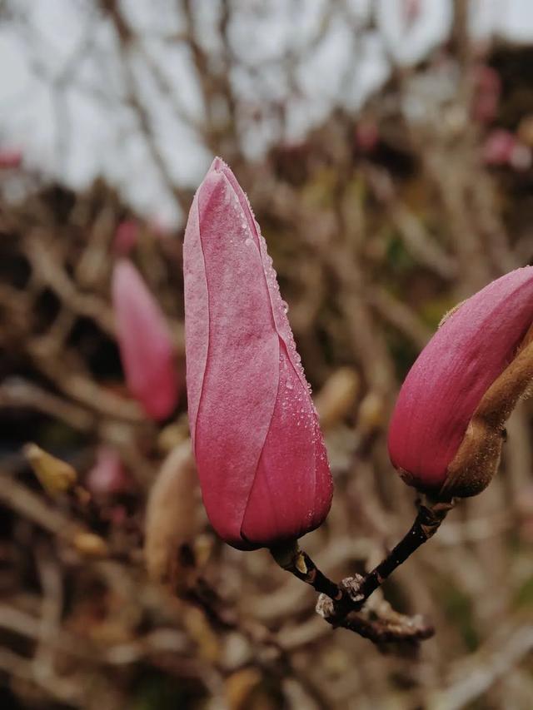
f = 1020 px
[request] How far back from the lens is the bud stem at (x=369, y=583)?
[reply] 21.9 cm.
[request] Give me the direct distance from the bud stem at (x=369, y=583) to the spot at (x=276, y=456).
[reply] 3.7 cm.
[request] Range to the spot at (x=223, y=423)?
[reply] 20.7 cm.
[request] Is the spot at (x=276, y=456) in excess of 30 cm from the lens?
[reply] No.
